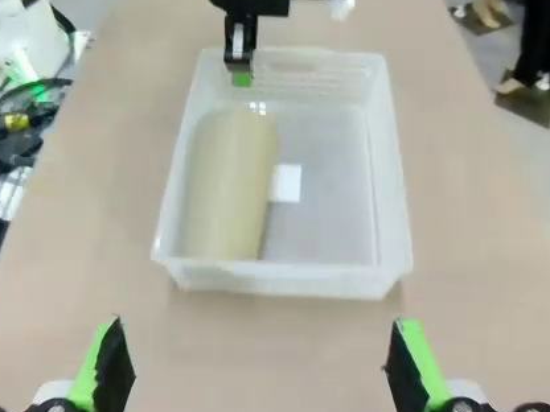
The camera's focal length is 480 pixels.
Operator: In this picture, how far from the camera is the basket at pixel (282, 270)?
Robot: 37.7 cm.
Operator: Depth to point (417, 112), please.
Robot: 59.1 cm.
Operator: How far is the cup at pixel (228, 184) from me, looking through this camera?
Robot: 41.5 cm.
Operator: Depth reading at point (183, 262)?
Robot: 38.1 cm.
